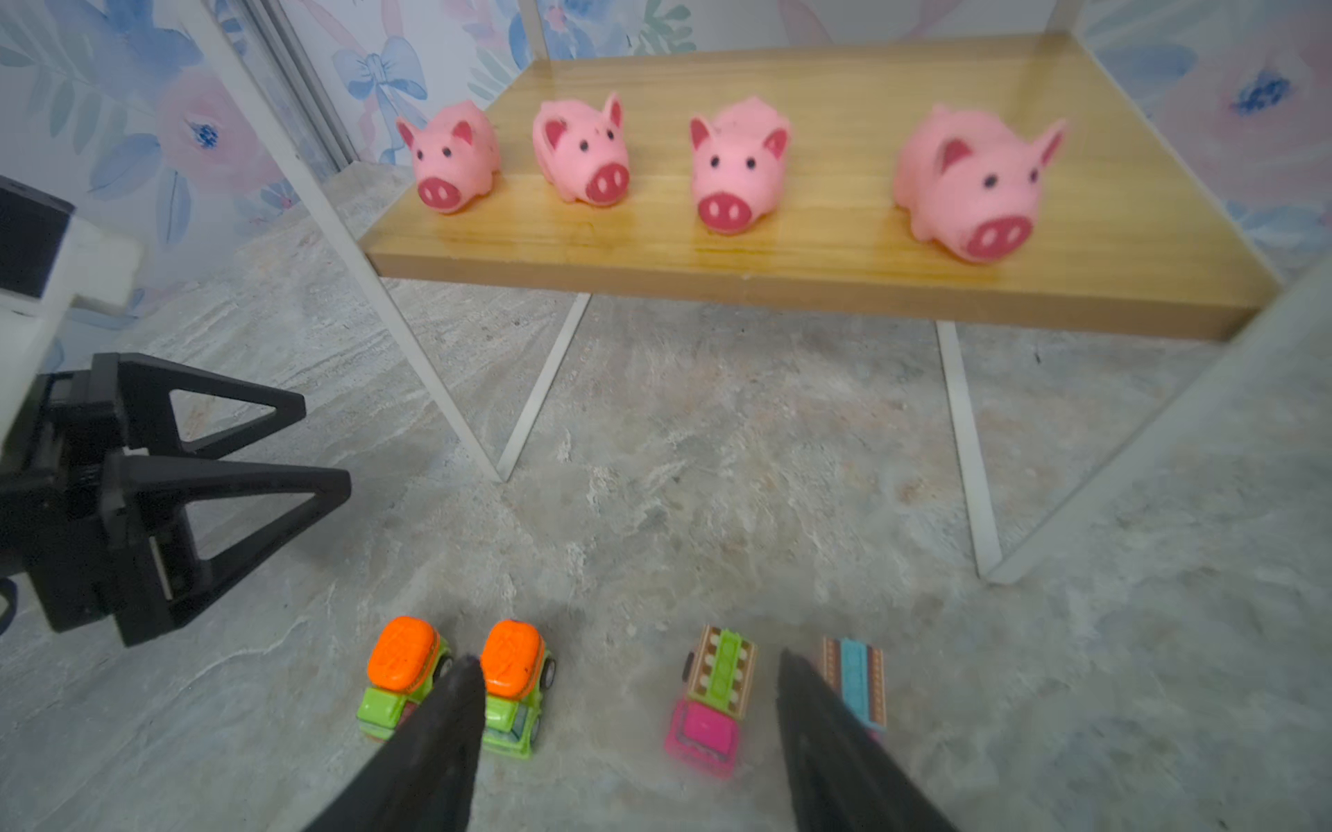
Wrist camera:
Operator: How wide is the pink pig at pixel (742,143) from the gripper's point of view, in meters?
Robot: 0.029 meters.
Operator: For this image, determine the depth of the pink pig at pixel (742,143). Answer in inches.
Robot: 5.7 inches.
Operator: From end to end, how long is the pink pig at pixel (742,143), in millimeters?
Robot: 44 millimeters.
